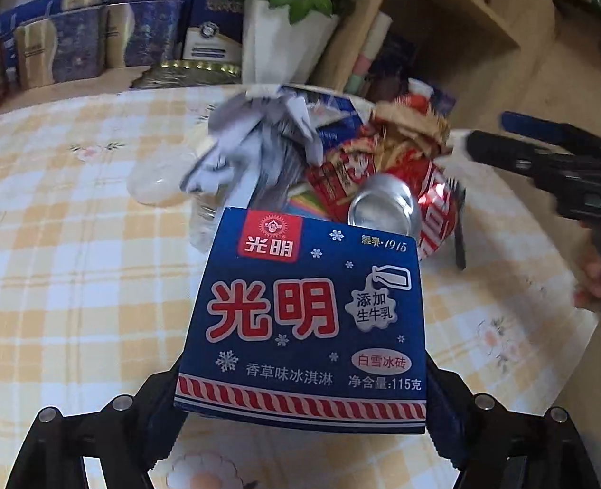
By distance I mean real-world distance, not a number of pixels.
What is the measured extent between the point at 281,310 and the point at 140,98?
0.398 m

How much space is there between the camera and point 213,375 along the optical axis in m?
0.079

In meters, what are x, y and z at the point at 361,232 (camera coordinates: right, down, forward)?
(0.025, -0.005, 0.118)

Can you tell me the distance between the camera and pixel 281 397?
0.078 metres

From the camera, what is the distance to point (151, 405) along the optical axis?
6.7 centimetres

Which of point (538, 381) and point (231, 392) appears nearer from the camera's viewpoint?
point (231, 392)

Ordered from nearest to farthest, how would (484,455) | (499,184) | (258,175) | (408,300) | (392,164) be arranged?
(484,455) < (408,300) < (258,175) < (392,164) < (499,184)

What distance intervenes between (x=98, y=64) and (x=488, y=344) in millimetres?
790

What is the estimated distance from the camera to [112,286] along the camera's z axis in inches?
6.32

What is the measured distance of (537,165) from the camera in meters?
0.119

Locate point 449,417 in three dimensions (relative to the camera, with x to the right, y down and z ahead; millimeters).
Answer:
(43, 49, 65)

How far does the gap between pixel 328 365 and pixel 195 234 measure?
0.512 ft

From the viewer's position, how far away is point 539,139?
179mm

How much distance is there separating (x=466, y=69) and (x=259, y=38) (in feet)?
1.930

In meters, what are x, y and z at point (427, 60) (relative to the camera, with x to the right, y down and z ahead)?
(0.402, -0.597, 0.735)

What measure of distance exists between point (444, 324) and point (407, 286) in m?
0.151

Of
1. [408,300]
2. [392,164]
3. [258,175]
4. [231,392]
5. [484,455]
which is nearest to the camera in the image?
[484,455]

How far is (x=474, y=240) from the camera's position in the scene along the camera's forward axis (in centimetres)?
32.9

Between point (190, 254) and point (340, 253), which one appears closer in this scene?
point (340, 253)

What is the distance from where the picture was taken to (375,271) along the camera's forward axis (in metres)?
0.108

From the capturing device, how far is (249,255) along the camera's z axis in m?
0.106

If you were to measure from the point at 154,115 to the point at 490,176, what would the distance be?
2.160 feet

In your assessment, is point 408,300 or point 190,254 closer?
point 408,300
